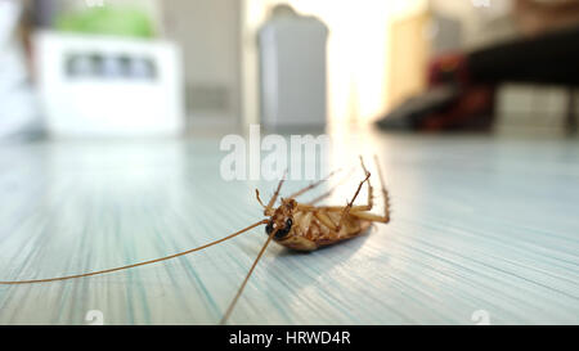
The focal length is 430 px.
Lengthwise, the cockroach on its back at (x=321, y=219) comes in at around 35 mm.
